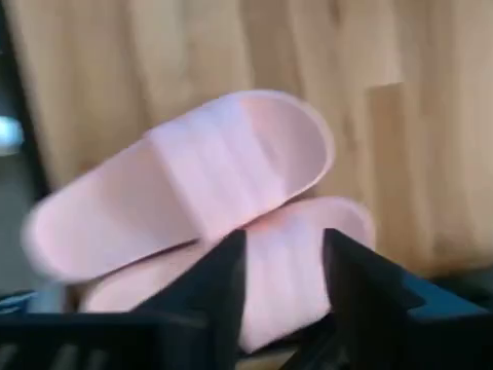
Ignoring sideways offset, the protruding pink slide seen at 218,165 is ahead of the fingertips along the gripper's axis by 0.16 meters.
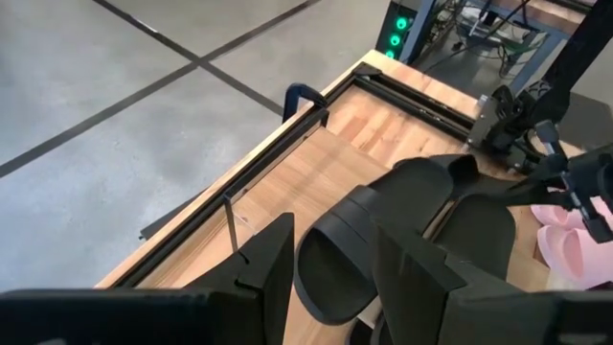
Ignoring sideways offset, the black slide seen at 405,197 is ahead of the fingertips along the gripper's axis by 0.25 meters.
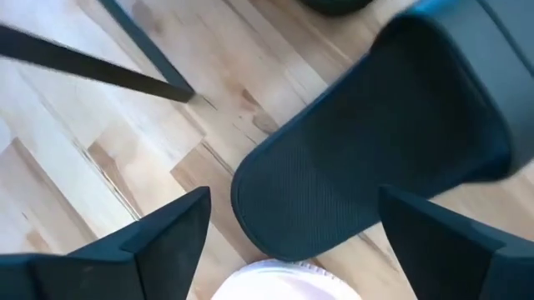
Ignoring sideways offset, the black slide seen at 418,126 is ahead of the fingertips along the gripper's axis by 0.05 meters.
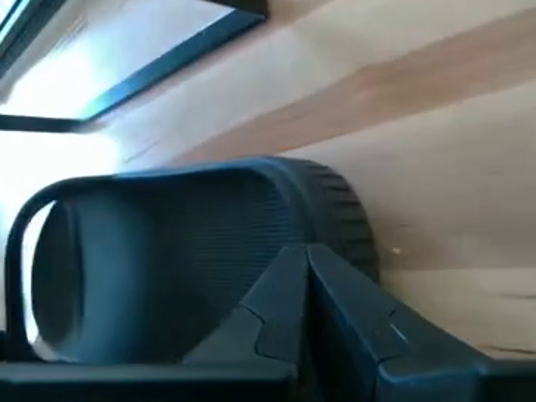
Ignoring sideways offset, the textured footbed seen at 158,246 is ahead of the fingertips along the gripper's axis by 0.09 meters.
